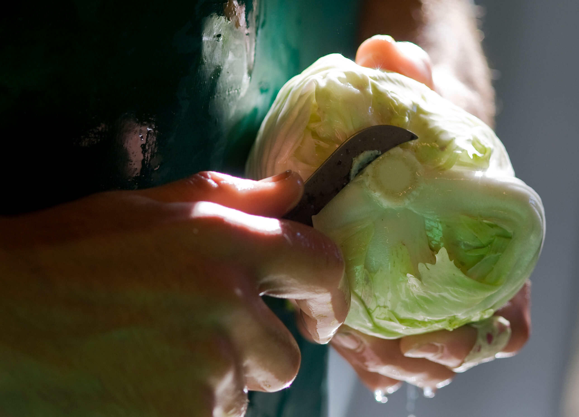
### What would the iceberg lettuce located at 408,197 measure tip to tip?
14.1cm

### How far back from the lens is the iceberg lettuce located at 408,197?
31.4cm

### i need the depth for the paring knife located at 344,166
30.3cm

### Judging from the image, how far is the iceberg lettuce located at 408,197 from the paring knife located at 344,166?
3.4cm

